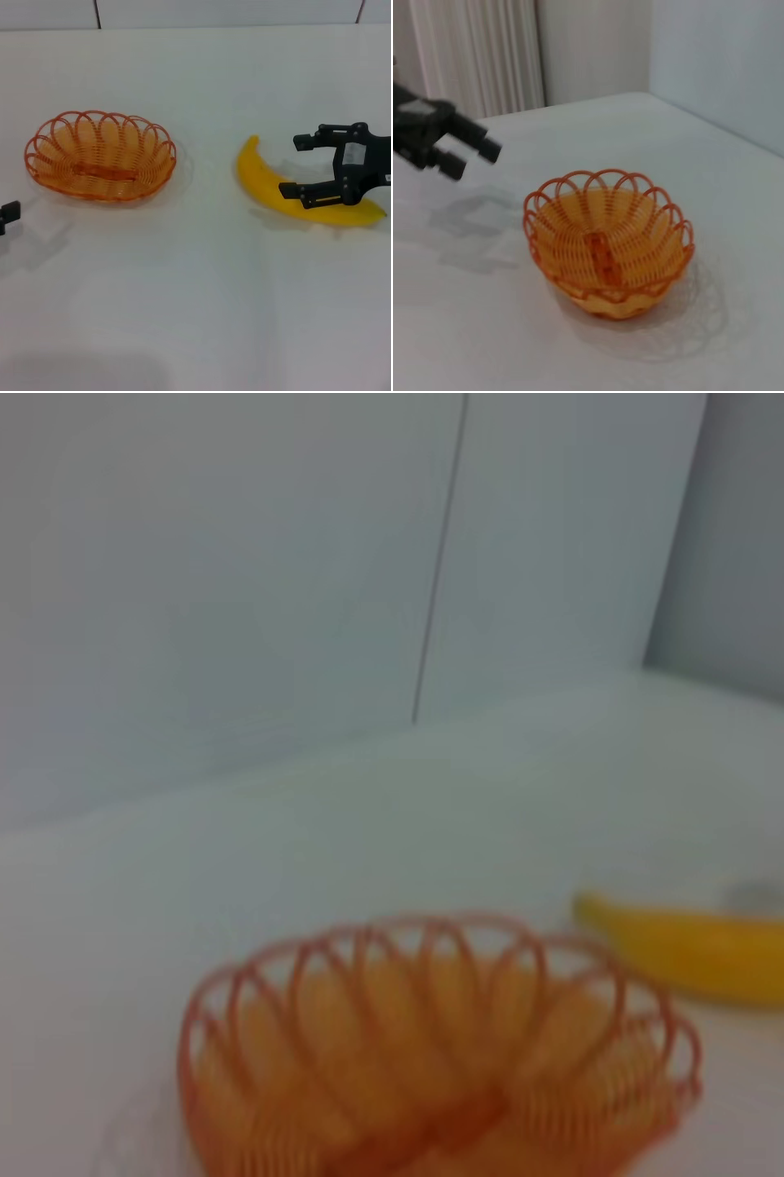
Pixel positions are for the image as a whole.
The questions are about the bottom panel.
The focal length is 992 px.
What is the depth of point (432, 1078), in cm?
33.5
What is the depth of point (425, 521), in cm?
64.0
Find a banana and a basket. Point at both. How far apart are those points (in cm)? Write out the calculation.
Banana: at (718, 956), depth ≈ 41.4 cm
Basket: at (423, 1063), depth ≈ 33.8 cm
Gap in the image plane ≈ 13.4 cm
Depth gap = 41.4 - 33.8 = 7.6 cm
Distance = sqrt(gap in the image plane^2 + depth gap^2) = sqrt(13.4^2 + 7.6^2) = 15.4 cm
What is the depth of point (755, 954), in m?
0.412
